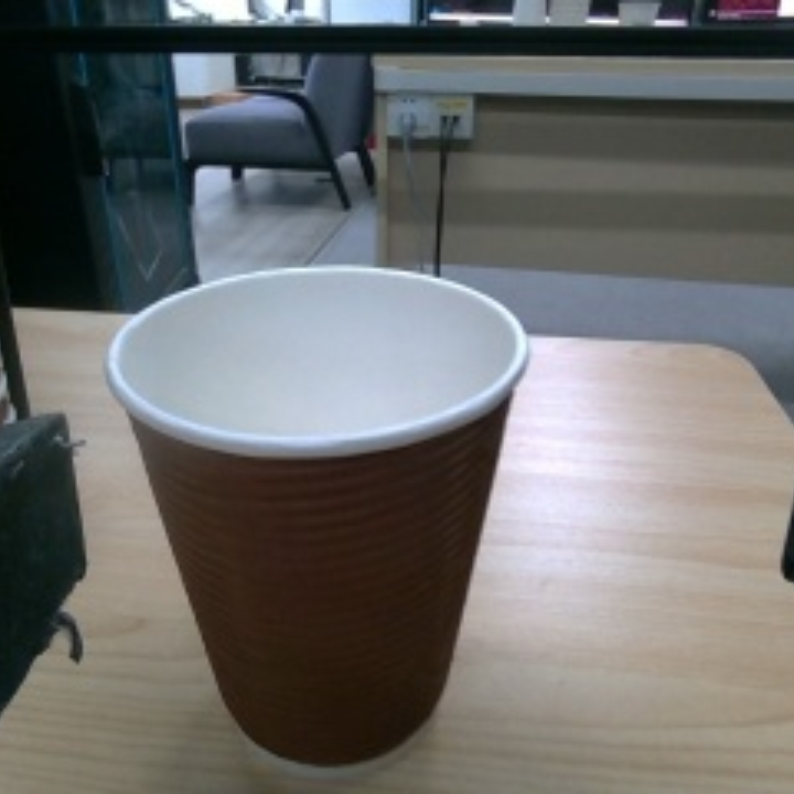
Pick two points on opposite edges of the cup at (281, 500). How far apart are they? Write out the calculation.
Physical size ≈ 11.8 cm
Opposite edges: (228, 711), (341, 265)
Apparent size = √((341 - 228)² + (711 - 265)²) = 460 px
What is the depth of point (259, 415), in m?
0.193
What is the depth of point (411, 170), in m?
1.497
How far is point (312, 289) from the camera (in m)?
0.189
